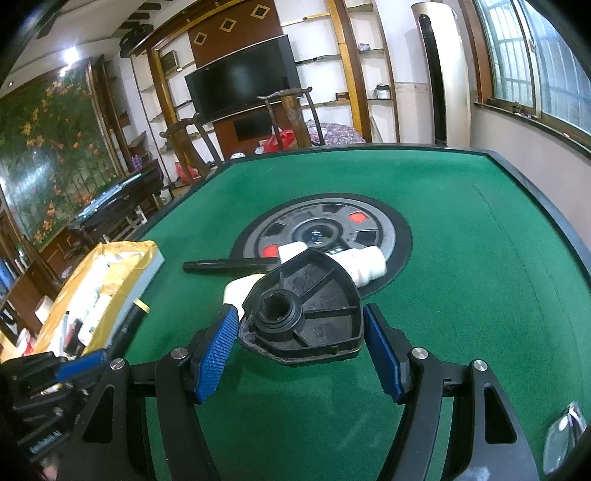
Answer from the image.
What's the depth of pixel x=415, y=235 in this frame? Tell me briefly. Answer: I'd say 24.3cm.
What's the depth of pixel x=368, y=387 in this frame? Tell me briefly. Answer: I'd say 13.1cm.
What's the depth of pixel x=240, y=178 in this frame? Tell me briefly. Answer: I'd say 54.6cm.
What's the depth of pixel x=332, y=91 in this frame? Tell me briefly. Answer: I'd say 171.8cm.
What's the depth of pixel x=126, y=294 in this frame? Tell me briefly. Answer: I'd say 22.7cm.
